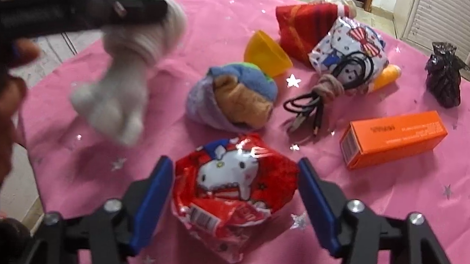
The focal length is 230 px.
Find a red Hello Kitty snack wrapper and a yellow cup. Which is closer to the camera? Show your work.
Red Hello Kitty snack wrapper: pixel (230, 184), depth ≈ 10.0 cm
Yellow cup: pixel (263, 51), depth ≈ 17.5 cm
Compare the depths: 10.0 < 17.5
Closer: red Hello Kitty snack wrapper
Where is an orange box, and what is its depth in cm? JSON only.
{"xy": [384, 139], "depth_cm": 11.8}
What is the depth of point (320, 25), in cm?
19.4
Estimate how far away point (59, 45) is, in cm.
70.9
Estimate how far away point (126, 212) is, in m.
0.068
